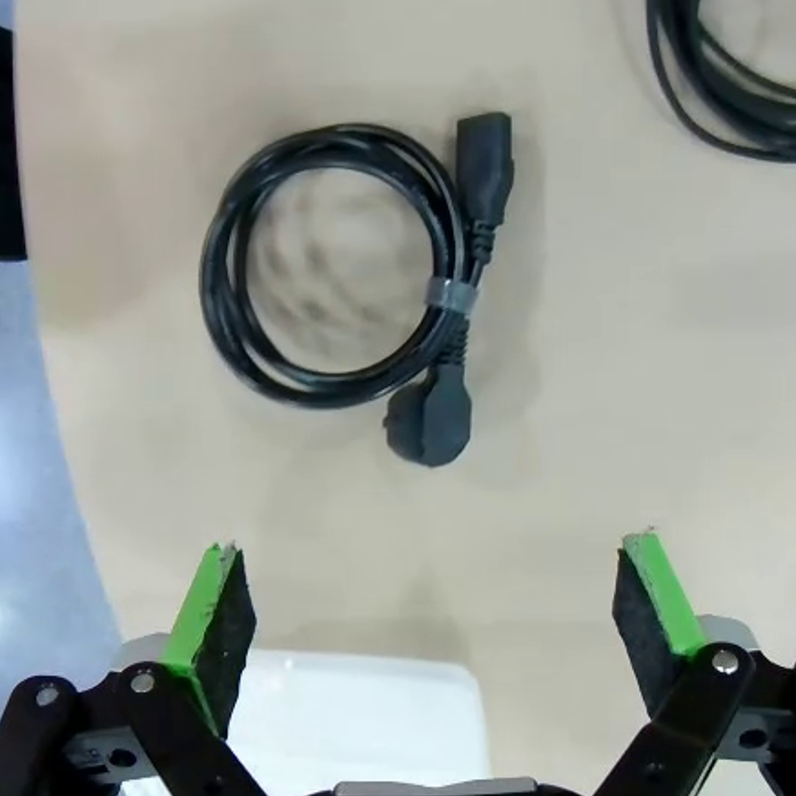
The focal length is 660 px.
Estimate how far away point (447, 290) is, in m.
0.250
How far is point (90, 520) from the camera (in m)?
0.379
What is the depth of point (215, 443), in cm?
34.3
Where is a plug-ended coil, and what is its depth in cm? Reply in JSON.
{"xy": [452, 290], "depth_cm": 25.0}
